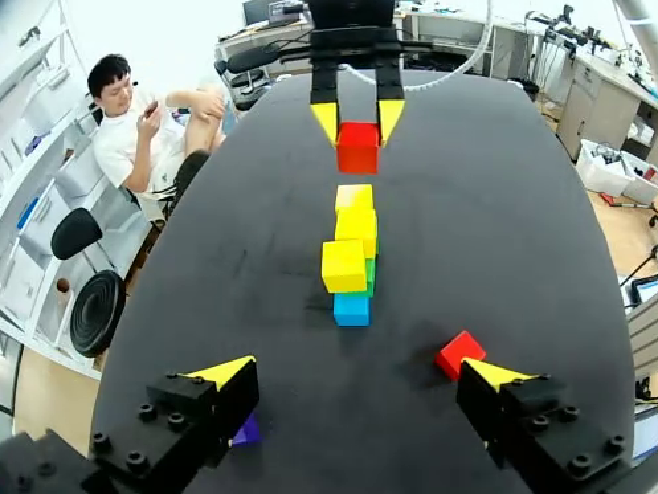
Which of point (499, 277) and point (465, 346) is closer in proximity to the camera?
point (465, 346)

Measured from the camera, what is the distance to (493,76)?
6.761 ft

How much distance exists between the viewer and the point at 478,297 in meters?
0.25

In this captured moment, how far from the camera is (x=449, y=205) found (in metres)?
0.33

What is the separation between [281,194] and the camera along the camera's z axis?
0.40 m

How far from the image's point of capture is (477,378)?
77mm

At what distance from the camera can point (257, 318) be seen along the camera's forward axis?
0.29m

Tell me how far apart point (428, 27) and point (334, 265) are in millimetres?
2839

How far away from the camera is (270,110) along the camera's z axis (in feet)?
1.91

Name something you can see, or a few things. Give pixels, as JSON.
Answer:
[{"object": "purple cube", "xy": [245, 432]}]

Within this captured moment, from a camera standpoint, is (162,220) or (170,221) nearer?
(170,221)

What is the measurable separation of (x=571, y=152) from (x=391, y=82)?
6.847 ft

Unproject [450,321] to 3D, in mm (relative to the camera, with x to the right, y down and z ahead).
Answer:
(118, 72, 246)

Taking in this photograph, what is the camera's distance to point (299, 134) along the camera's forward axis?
489 mm

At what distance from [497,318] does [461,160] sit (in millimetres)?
251

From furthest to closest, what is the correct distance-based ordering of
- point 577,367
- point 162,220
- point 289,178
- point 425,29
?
1. point 425,29
2. point 162,220
3. point 289,178
4. point 577,367

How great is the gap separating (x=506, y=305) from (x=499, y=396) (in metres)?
0.23

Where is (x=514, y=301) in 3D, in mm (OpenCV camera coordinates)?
(193, 56, 241)
